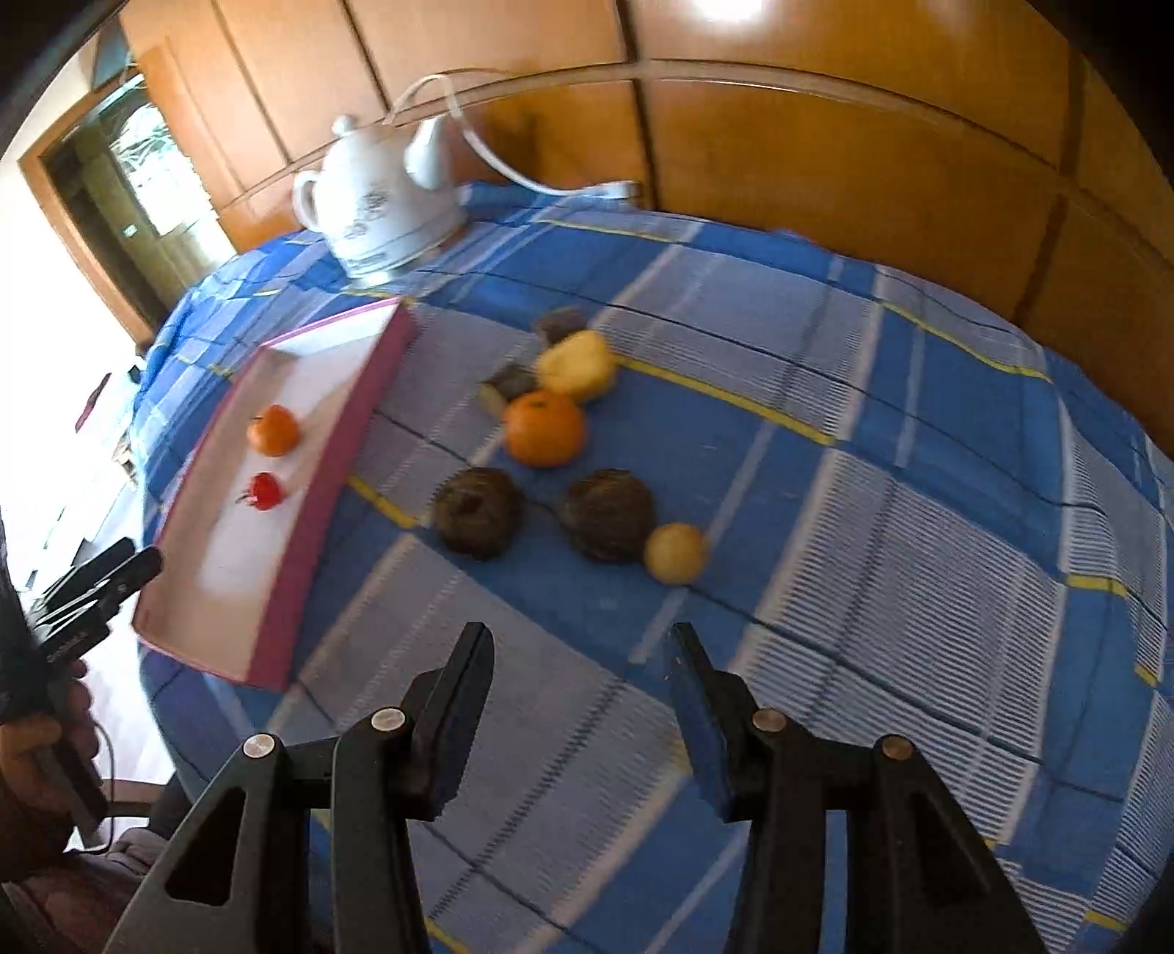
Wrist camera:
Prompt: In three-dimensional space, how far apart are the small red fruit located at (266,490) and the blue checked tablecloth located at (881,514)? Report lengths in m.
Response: 0.367

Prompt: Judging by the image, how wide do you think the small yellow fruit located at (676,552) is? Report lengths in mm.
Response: 26

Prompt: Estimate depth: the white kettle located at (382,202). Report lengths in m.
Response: 0.332

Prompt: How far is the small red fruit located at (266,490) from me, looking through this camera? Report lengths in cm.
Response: 25.0

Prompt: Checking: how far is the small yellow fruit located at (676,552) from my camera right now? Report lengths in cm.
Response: 18.4

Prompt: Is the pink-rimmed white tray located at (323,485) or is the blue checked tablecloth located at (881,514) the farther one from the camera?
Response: pink-rimmed white tray

